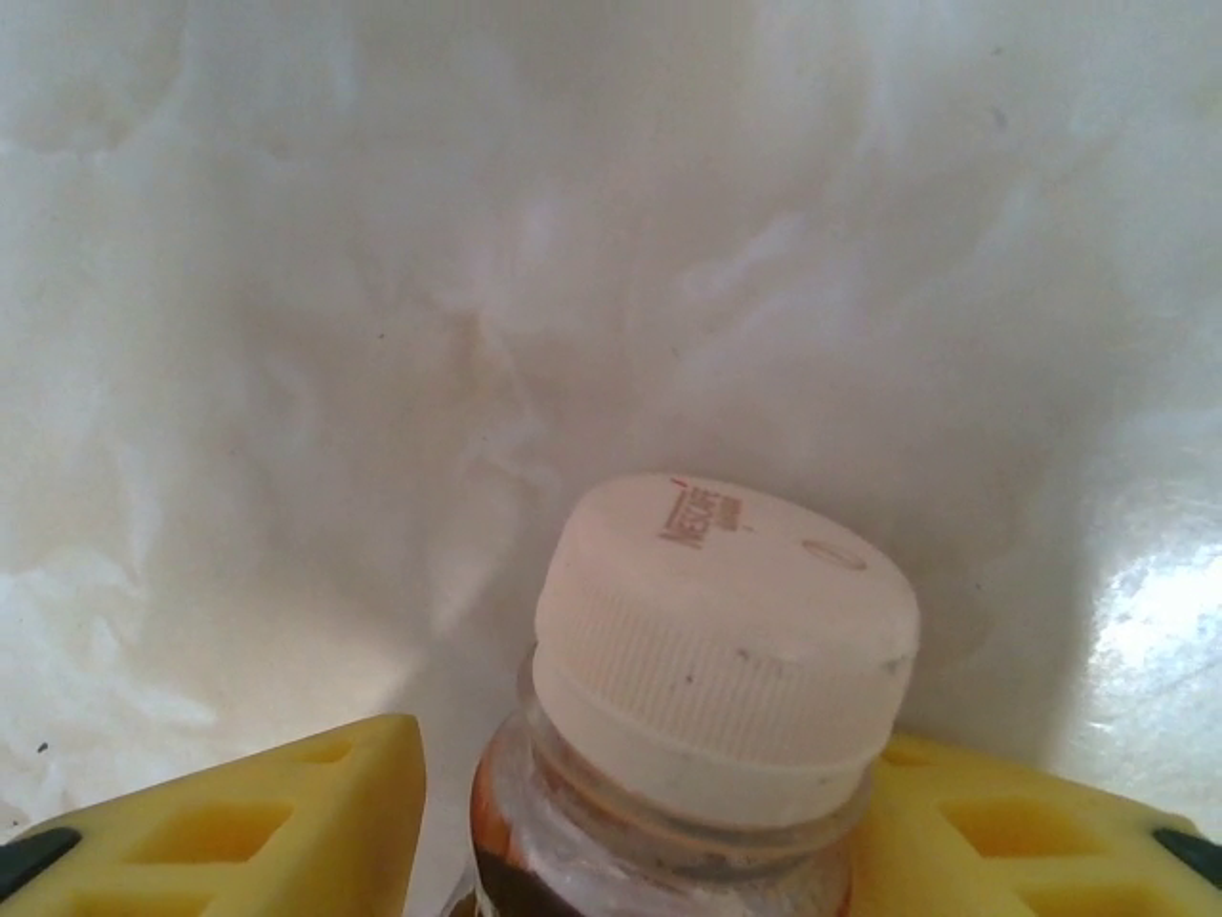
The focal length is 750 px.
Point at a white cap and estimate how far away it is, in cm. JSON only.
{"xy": [728, 648], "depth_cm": 5.7}
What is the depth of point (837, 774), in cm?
6.0
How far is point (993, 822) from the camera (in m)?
0.071
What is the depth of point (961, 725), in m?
0.082
